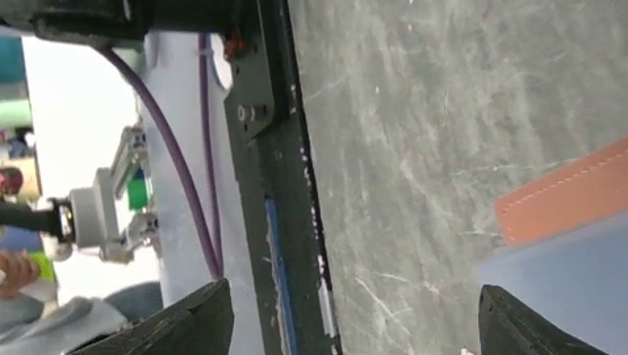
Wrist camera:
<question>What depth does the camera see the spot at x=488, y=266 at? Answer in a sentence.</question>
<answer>The depth of the spot at x=488, y=266 is 19.7cm.</answer>
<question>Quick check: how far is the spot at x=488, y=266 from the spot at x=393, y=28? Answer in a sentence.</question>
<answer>The spot at x=393, y=28 lies at a distance from the spot at x=488, y=266 of about 11.2cm.</answer>
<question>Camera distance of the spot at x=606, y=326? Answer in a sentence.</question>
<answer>The spot at x=606, y=326 sits 14.4cm from the camera.</answer>
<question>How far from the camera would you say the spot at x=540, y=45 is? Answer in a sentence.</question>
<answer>Along the camera's viewing axis, the spot at x=540, y=45 is 17.5cm out.</answer>
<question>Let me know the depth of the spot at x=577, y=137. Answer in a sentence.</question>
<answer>The estimated depth of the spot at x=577, y=137 from the camera is 16.3cm.</answer>
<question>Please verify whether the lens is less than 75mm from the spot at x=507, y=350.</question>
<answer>no</answer>
